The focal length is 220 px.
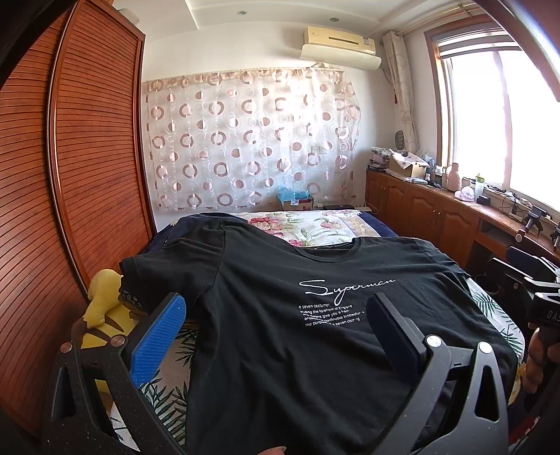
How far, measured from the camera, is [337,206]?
2097 mm

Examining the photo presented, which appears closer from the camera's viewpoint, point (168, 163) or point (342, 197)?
point (168, 163)

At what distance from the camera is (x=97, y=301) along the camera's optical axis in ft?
1.176

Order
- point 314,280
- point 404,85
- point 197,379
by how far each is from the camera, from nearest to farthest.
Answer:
point 197,379 < point 314,280 < point 404,85

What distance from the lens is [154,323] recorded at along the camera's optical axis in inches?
3.04

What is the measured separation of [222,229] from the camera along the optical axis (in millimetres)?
390

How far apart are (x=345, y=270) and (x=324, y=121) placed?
6.054 ft

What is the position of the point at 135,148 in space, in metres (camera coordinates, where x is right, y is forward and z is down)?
(-0.780, 0.961, -0.486)

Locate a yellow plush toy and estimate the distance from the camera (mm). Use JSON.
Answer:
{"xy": [102, 308], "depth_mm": 356}

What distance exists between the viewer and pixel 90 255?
1.949 ft

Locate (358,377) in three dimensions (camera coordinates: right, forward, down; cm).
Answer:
(9.8, 19.8, 16.6)

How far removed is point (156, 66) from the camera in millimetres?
1361

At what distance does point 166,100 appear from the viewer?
1544mm

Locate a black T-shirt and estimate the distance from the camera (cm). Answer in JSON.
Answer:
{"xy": [280, 308], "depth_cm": 30.0}

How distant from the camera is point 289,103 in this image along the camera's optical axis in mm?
1724

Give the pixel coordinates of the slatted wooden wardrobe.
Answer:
[88,158]

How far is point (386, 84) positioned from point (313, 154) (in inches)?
47.69

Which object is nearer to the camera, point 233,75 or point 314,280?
point 314,280

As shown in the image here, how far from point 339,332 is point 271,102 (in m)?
1.975

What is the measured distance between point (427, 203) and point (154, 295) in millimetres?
1659
